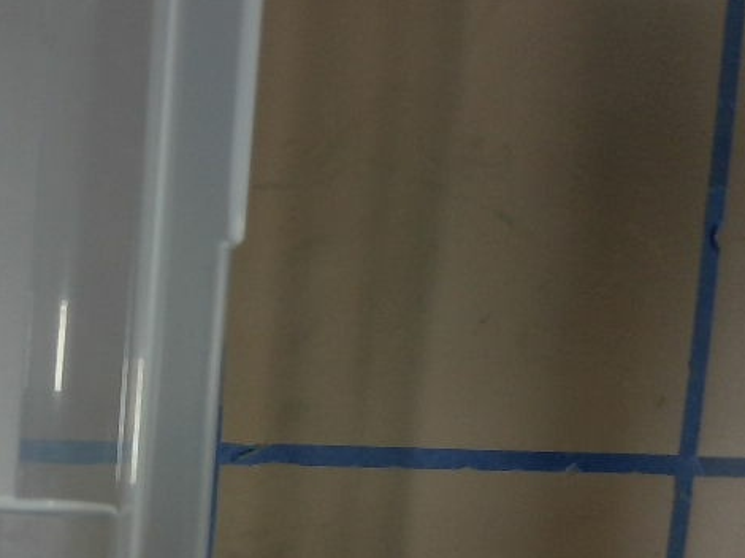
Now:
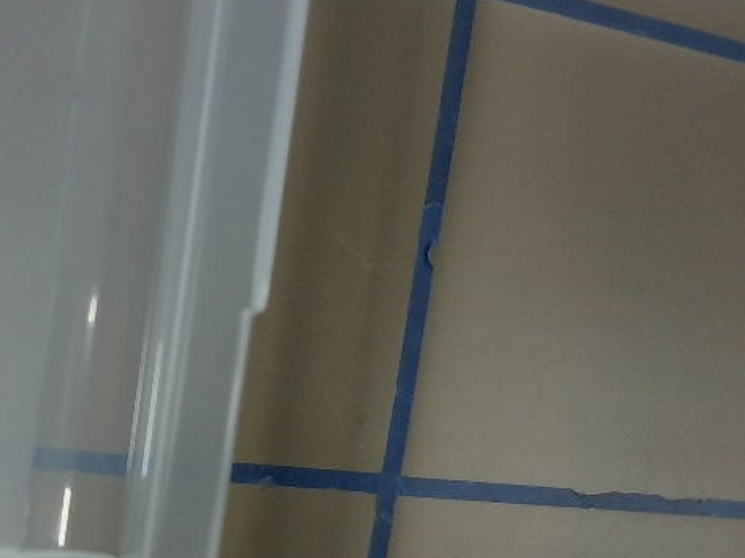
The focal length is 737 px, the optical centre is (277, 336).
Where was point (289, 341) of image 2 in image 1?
[586, 331]
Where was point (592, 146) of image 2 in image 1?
out of view
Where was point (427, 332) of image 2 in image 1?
[716, 313]
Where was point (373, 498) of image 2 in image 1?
[671, 479]
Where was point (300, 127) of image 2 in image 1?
[589, 125]
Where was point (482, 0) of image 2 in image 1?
out of view
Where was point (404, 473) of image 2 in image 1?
[701, 453]
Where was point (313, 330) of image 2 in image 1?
[608, 319]
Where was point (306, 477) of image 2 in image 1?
[608, 462]
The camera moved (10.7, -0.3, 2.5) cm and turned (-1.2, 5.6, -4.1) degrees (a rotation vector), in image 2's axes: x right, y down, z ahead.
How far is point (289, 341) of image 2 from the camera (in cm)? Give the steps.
Match in image 1: (586, 331)
Lens distortion: small
With the camera's turn undone = (586, 331) rotated by (1.2, -5.6, 4.1) degrees = (505, 335)
Disparity in x = 505 - 289 = 216 px
Pixels from centre = 505 - 277 = 228 px
Depth = (focal length * move right - pixels from centre * move ahead) / disparity = (737 * 10.7 - 228 * 2.5) / 216 = (7885.9 - 570) / 216 = 7315.9 / 216 = 33.9 cm
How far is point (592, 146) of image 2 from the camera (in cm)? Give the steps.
Match in image 1: out of view, so can't triangulate
Depth by eye ≈ 36.1 cm
